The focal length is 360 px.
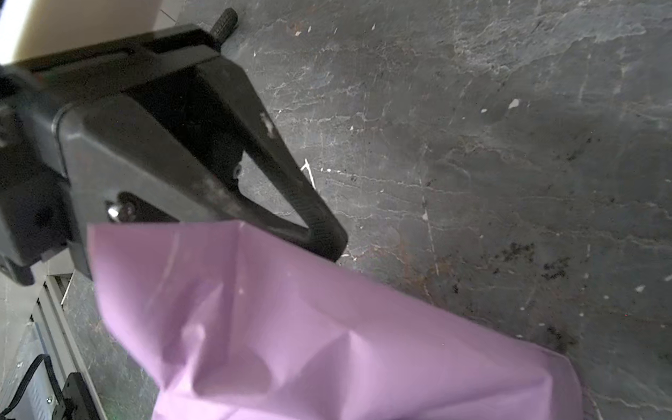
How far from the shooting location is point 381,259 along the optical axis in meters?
0.242

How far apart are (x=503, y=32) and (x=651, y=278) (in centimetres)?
15.4

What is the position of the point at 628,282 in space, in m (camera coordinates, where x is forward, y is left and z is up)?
(0.169, -0.133, -0.032)

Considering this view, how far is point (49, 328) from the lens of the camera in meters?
0.516

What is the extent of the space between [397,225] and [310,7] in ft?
0.746

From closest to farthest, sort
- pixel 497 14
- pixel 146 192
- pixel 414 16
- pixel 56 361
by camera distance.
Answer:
pixel 146 192 < pixel 497 14 < pixel 414 16 < pixel 56 361

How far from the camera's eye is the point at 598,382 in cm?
16.4

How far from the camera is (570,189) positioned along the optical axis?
0.193 m

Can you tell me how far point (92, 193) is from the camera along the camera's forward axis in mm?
104

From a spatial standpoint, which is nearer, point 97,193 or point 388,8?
point 97,193

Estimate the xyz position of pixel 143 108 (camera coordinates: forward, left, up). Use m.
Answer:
(0.107, 0.057, 0.028)

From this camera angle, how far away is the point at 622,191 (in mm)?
181

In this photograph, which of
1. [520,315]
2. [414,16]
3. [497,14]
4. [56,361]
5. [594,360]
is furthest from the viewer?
[56,361]

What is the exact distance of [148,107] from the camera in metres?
0.120

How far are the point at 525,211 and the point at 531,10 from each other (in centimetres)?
11.7

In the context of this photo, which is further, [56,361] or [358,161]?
[56,361]

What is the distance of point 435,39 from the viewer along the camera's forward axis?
10.48 inches

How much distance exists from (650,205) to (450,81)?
0.129 metres

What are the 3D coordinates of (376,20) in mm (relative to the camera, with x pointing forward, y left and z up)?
(303, -31, 139)

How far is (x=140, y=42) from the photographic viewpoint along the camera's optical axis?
133mm

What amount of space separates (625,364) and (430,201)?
122 millimetres

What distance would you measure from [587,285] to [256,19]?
0.380 metres

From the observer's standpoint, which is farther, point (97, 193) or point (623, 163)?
point (623, 163)
